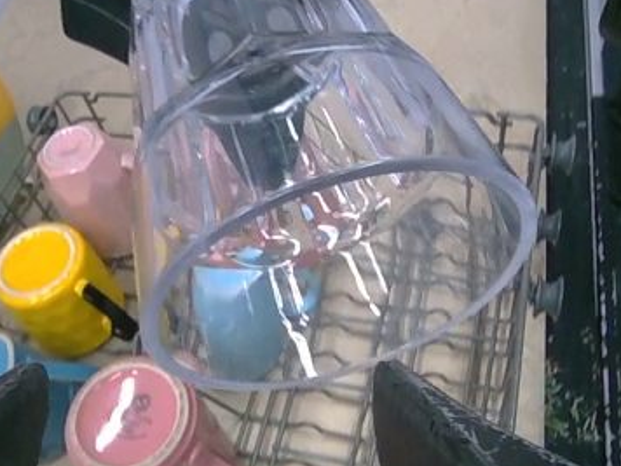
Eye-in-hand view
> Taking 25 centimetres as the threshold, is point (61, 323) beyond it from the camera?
yes
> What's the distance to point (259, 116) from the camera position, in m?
0.126 metres
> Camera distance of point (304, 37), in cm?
13.7 centimetres
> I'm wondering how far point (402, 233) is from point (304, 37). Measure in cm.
5.2 centimetres
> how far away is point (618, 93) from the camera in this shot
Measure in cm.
62.0 centimetres
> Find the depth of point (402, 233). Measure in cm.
16.4 centimetres
